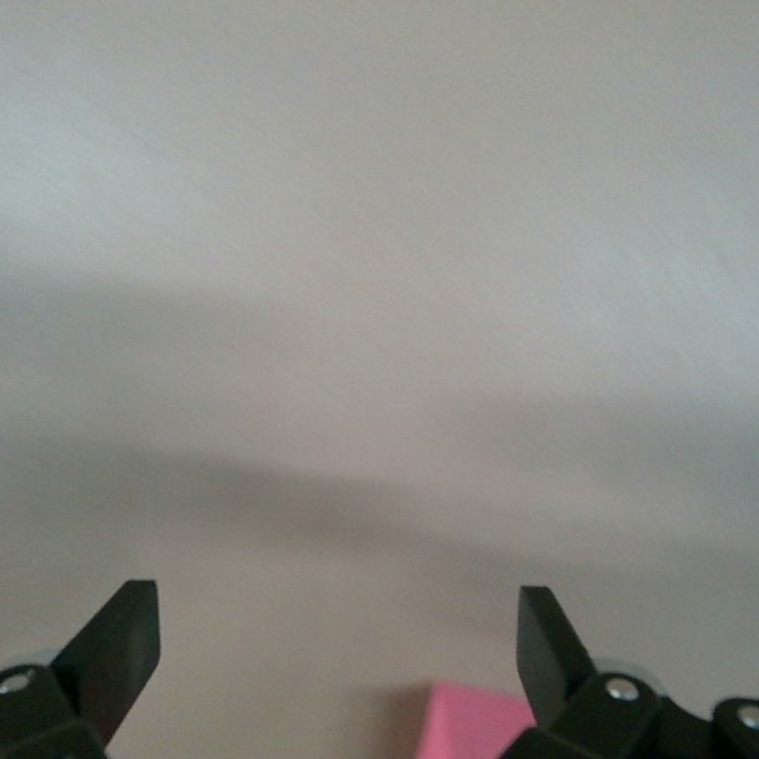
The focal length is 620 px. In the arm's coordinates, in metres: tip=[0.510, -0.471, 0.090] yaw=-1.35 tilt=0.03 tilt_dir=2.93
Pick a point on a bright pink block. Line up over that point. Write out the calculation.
Bright pink block: at (473, 723)
Spot straight below the gripper: (356, 506)
Error right in the picture ≈ 0.047 m
Error up in the picture ≈ -0.084 m
Picture right, in the arm's axes = (cos(yaw), sin(yaw)) = (cos(-1.35), sin(-1.35)) = (0.219, -0.976)
Picture up, in the arm's axes = (-sin(yaw), cos(yaw)) = (0.976, 0.219)
Move = error right × picture right + error up × picture up = 0.047 × (0.219, -0.976) + (-0.084) × (0.976, 0.219) = (-0.072, -0.064) m
Goal = tip + move = (0.510, -0.471) + (-0.072, -0.064) = (0.438, -0.535) m
Length of the move = √((-0.072)² + (-0.064)²) = 0.096 m
Lined up already (within 0.02 m)? 0.096 ≥ 0.02, so no
